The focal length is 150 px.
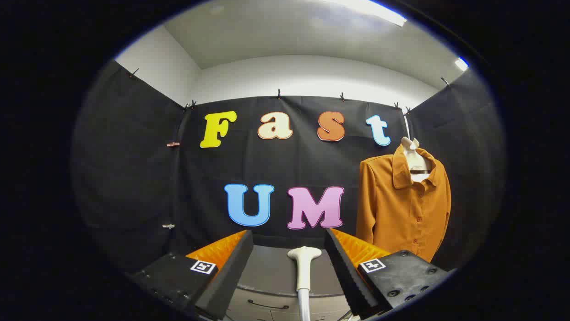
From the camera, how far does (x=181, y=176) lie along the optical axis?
0.95 metres

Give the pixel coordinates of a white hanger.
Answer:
(415,157)

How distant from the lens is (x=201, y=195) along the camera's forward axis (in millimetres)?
936

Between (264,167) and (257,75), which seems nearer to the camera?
(264,167)

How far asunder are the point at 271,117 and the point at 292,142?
0.27 m

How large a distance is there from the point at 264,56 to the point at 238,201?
1733 millimetres

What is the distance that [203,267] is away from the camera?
0.190 feet

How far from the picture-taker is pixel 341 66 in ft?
3.98

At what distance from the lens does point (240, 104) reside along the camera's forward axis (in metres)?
1.08

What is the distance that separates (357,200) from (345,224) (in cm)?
19.4

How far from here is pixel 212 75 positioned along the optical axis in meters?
1.28

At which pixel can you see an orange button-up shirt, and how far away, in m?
[404,205], 0.340 m

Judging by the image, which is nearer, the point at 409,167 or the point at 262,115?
the point at 409,167

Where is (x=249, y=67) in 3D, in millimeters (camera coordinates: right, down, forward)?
(-382, -1132, 1258)

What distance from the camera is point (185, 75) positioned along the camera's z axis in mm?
1153

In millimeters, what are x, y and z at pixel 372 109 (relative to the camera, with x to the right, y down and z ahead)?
(726, -504, 1039)

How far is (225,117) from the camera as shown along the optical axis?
1.04m

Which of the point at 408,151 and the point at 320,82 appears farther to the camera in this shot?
the point at 320,82

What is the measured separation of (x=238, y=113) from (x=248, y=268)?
1.09 meters
